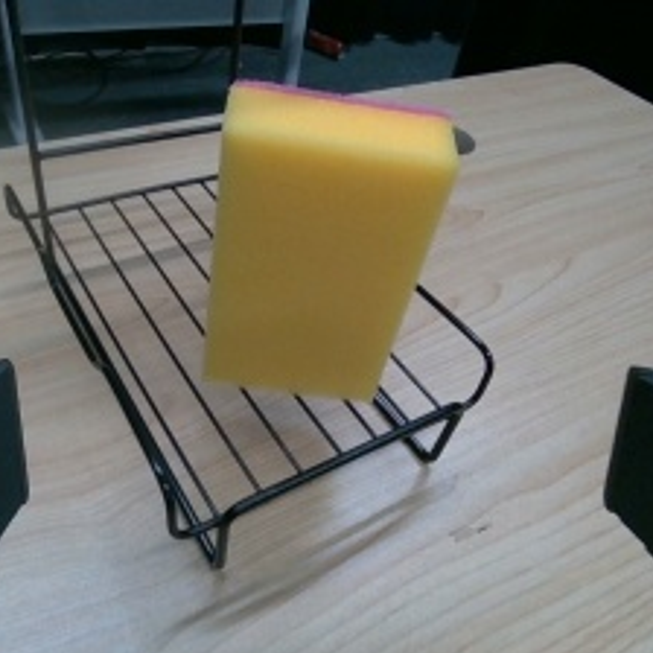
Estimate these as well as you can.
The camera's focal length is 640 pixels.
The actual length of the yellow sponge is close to 109 mm.
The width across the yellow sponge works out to 66 mm.
